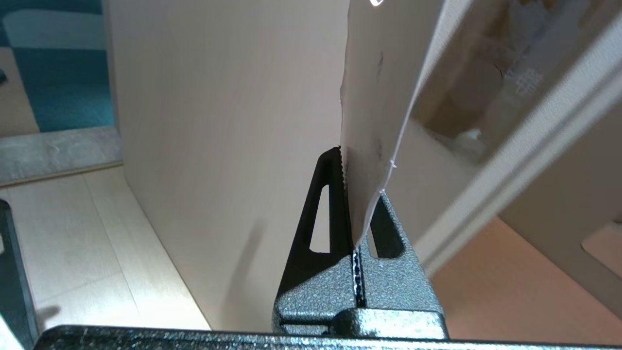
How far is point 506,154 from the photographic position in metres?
0.23

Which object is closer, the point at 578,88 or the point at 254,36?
the point at 578,88

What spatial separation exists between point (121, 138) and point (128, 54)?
36.1cm

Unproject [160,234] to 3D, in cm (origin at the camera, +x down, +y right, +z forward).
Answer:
(19.0, -48.5, 99.7)

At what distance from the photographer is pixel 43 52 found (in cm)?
155.8

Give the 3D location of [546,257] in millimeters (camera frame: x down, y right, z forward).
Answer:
(195, 551, 725)

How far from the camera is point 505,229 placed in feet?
2.47

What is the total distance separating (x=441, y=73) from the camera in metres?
0.24

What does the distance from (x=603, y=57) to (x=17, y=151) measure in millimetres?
1489

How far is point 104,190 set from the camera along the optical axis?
1081 millimetres

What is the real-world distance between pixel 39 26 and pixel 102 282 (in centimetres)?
164.0

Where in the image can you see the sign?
(374, 96)

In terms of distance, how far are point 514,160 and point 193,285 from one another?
34.29 inches

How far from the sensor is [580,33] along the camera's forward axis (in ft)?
0.58

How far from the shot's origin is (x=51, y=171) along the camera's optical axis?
1064 mm

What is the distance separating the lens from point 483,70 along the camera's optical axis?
0.711 ft

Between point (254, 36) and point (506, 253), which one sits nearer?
point (254, 36)

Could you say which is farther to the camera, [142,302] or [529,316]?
[142,302]
